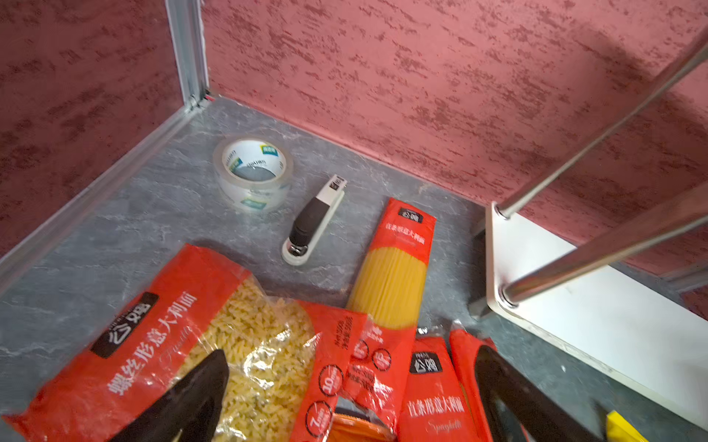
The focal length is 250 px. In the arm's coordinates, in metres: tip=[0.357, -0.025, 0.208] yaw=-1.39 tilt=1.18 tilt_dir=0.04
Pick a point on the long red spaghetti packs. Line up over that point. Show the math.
Long red spaghetti packs: at (391, 275)
Going straight down, the gripper lands at: (289, 404)
Error right in the image ≈ 0.115 m
Error up in the image ≈ 0.135 m
Image right, in the arm's axes = (cos(yaw), sin(yaw)) = (cos(-1.39), sin(-1.39)) = (0.180, -0.984)
Image up, in the arm's axes = (-sin(yaw), cos(yaw)) = (0.984, 0.180)
Move = error right × image right + error up × image up = 0.115 × (0.180, -0.984) + 0.135 × (0.984, 0.180) = (0.154, -0.089) m
New position = tip + move = (0.357, -0.025) + (0.154, -0.089) = (0.511, -0.114) m
Length of the move = √(0.154² + (-0.089)²) = 0.178 m
Lined up before moving (within 0.02 m)? 0.178 ≥ 0.02, so no
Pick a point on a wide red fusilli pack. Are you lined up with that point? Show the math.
Wide red fusilli pack: at (172, 336)
Going straight down, the gripper lands at: (289, 404)
Error right in the image ≈ -0.101 m
Error up in the image ≈ 0.041 m
Image right, in the arm's axes = (cos(yaw), sin(yaw)) = (cos(-1.39), sin(-1.39)) = (0.180, -0.984)
Image up, in the arm's axes = (-sin(yaw), cos(yaw)) = (0.984, 0.180)
Move = error right × image right + error up × image up = -0.101 × (0.180, -0.984) + 0.041 × (0.984, 0.180) = (0.022, 0.107) m
New position = tip + move = (0.357, -0.025) + (0.022, 0.107) = (0.379, 0.082) m
Length of the move = √(0.022² + 0.107²) = 0.109 m
Lined up (within 0.02 m)? 0.109 ≥ 0.02, so no
